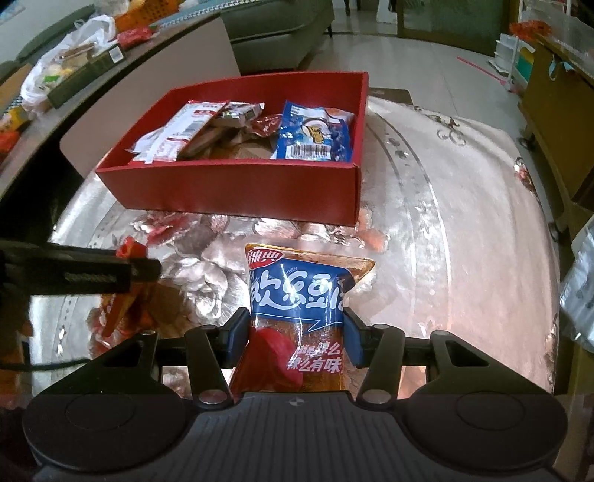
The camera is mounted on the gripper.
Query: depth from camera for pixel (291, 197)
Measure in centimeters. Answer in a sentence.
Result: The distance from the camera to pixel (291, 197) is 22.2 centimetres.
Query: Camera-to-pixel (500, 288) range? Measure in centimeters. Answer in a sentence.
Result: Relative to the camera, pixel (500, 288) sits at a depth of 18.7 centimetres.
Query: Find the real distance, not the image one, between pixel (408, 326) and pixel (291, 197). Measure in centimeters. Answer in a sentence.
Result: The real-world distance between pixel (408, 326) and pixel (291, 197) is approximately 13.7 centimetres.
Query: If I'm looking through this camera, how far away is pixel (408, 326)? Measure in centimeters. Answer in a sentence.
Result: From where the picture was taken, pixel (408, 326) is about 18.8 centimetres away.
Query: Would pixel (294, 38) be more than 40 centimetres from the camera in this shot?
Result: Yes
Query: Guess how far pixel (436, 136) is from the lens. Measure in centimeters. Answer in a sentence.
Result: Relative to the camera, pixel (436, 136) sits at a depth of 29.1 centimetres.
